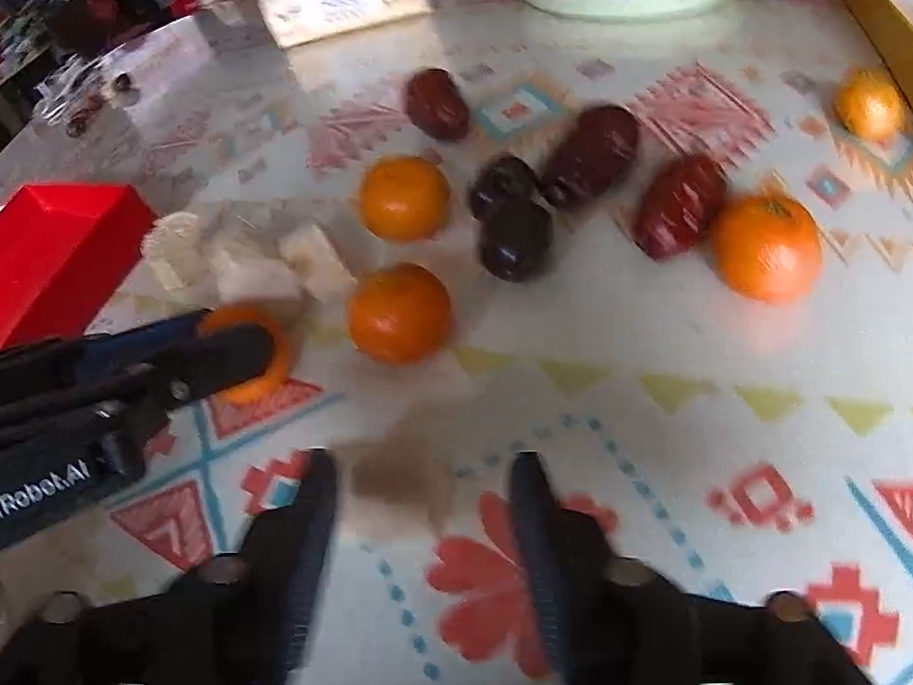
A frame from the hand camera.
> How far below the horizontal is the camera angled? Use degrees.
approximately 52°
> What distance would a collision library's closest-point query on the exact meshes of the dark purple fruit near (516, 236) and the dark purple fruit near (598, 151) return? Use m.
approximately 0.014 m
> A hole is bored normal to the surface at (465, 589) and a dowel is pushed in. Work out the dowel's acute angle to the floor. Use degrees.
approximately 90°
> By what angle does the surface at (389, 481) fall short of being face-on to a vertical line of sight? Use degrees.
approximately 0°
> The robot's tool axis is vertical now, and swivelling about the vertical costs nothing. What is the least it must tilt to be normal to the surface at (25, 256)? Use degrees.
approximately 1°
